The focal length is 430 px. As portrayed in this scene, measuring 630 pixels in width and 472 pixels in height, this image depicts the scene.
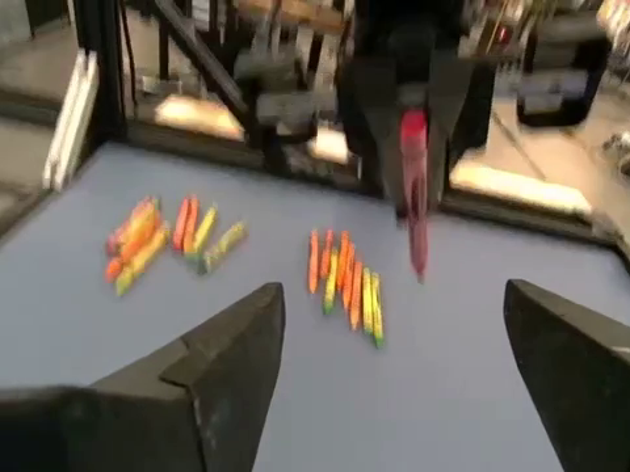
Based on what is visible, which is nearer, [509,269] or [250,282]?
[250,282]

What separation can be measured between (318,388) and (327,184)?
0.308m

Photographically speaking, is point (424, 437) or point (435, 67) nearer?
point (435, 67)

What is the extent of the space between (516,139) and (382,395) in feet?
11.924

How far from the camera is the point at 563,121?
0.215 meters

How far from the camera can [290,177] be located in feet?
1.874

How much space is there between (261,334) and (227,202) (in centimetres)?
43.5

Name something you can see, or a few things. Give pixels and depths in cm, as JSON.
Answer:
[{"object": "red crayon", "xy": [414, 190], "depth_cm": 16.3}]

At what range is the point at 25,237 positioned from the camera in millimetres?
408

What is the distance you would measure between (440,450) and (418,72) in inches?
10.36

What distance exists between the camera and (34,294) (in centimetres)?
35.9

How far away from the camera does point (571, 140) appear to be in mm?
3742

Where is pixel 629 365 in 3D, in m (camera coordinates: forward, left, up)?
(0.060, -0.048, -0.020)

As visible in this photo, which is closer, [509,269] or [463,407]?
[463,407]

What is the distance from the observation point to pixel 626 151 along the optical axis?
11.295 ft

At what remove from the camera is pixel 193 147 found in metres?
0.567

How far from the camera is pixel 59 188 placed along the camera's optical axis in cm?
47.3

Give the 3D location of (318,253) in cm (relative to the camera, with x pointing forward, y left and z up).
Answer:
(46.0, -0.5, -1.9)
